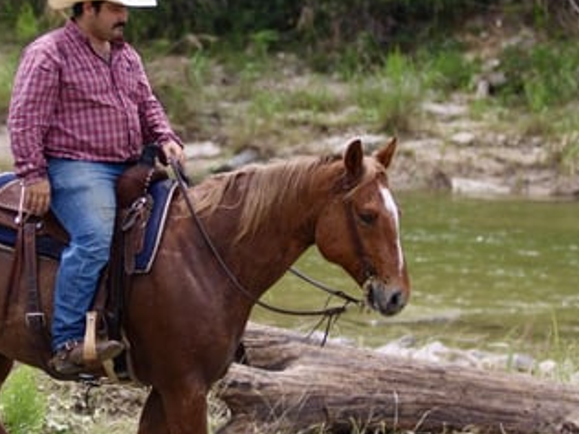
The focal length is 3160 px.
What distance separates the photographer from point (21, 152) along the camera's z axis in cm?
1286

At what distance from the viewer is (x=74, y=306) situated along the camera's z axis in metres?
12.8

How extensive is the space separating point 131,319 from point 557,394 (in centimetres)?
473

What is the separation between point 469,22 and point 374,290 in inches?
1671

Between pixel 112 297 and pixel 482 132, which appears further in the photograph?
pixel 482 132

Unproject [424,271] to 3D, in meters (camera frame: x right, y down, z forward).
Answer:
(1.39, 0.57, 32.59)

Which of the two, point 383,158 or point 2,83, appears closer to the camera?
point 383,158

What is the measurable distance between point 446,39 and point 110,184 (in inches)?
1619

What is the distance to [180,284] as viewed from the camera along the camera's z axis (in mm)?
12921

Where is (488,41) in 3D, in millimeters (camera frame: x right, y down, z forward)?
(3322, -2942, 53039)

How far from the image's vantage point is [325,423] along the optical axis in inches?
661

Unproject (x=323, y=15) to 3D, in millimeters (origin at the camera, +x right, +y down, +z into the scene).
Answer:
(588, -3503, 54988)

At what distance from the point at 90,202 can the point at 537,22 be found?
132ft

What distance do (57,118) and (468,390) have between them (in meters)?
4.72

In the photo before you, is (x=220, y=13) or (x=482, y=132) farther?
(x=220, y=13)

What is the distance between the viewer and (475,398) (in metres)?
17.1

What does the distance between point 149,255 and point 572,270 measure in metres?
20.7

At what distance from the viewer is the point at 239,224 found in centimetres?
1305

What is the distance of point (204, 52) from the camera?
5336 centimetres

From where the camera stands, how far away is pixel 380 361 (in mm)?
17376

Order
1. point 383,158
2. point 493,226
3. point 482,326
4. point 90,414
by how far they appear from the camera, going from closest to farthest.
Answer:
1. point 383,158
2. point 90,414
3. point 482,326
4. point 493,226

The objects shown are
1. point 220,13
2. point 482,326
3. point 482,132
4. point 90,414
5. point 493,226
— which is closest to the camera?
point 90,414

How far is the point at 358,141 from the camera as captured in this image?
1196 cm
